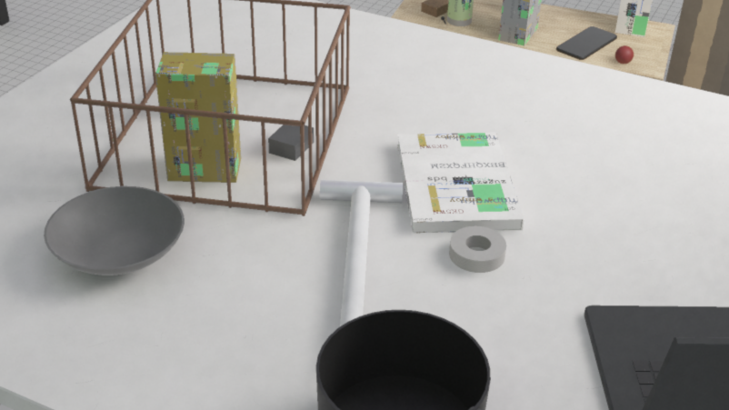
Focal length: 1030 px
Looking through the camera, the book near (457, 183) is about 1.39 metres away.
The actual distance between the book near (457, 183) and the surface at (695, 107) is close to 0.46 metres.
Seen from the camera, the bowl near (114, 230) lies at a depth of 1.32 metres.
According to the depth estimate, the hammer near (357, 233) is 1.29 metres from the camera.
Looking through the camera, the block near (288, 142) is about 1.45 metres away.
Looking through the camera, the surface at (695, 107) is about 1.60 metres away.
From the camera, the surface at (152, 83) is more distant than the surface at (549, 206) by 0.25 metres.
